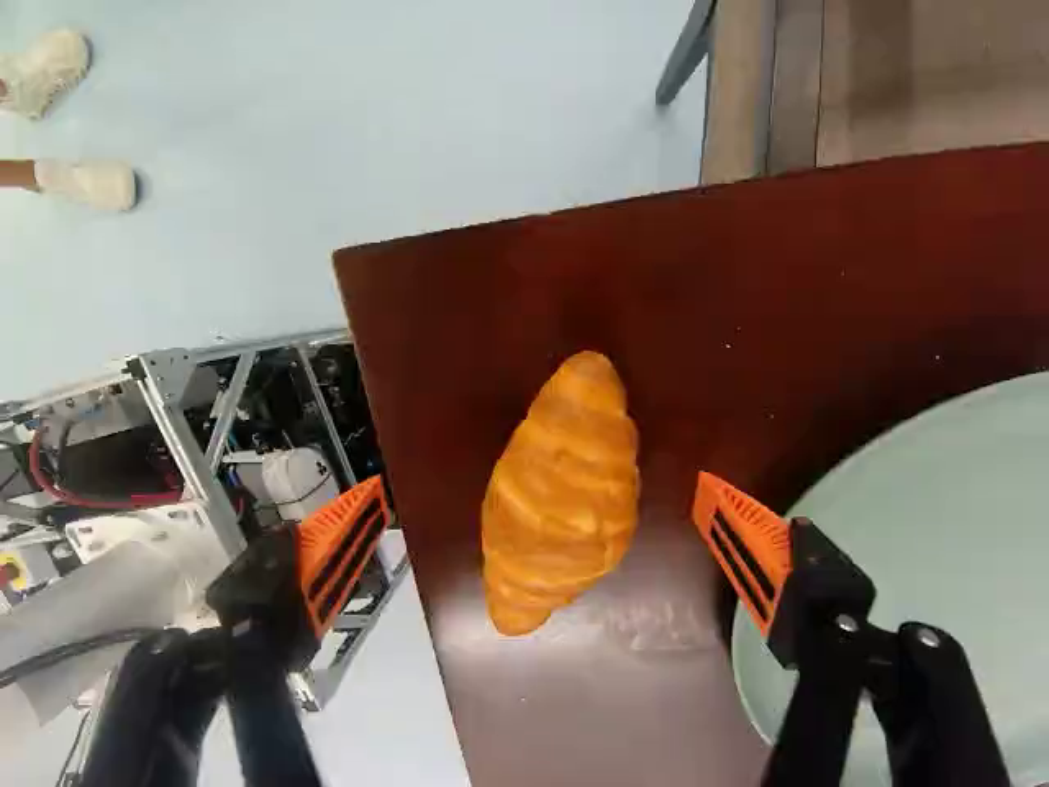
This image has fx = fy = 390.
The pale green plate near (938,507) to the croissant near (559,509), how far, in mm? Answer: 172
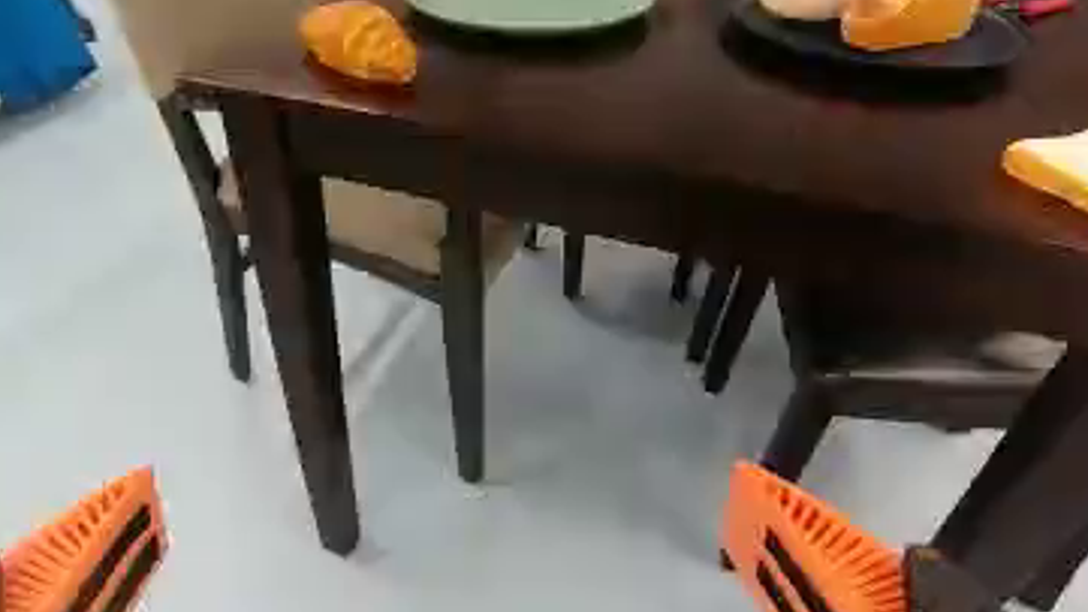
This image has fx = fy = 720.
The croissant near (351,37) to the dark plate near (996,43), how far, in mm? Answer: 556
